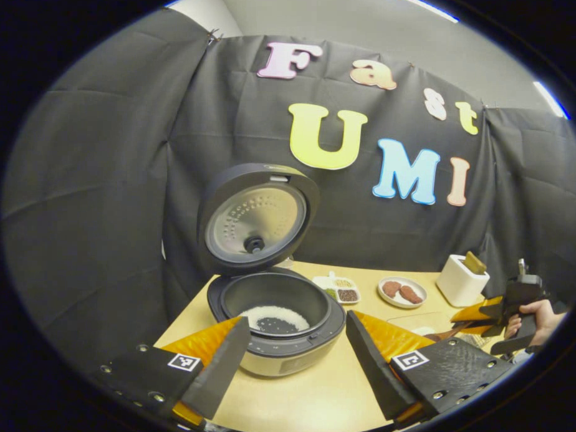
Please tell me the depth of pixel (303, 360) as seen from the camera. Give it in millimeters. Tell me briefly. Pixel (303, 360) sits 245 mm from the camera.
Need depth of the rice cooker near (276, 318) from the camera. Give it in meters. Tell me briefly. The distance from the camera to the rice cooker near (276, 318) is 0.413 m.
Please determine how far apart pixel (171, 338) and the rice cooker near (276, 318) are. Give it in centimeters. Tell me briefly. distance from pixel (171, 338) to the rice cooker near (276, 318) is roughly 27.4 cm
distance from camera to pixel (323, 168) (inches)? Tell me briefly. Along the camera's viewing axis, pixel (323, 168) is 31.9 in out.
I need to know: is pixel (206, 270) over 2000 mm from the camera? No
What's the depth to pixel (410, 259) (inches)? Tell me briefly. Relative to the camera, pixel (410, 259) sits at a depth of 35.9 in.
